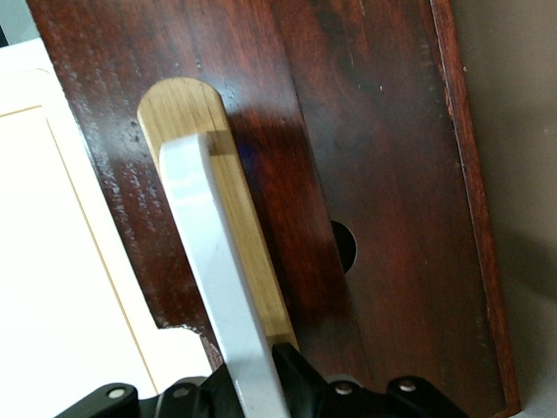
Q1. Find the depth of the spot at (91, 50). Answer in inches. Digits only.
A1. 5.1

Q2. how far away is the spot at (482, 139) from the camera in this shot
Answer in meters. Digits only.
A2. 0.226

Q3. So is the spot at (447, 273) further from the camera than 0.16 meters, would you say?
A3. yes

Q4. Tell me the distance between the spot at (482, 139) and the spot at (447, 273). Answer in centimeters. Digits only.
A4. 9.0

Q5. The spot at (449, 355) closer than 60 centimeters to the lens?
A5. yes

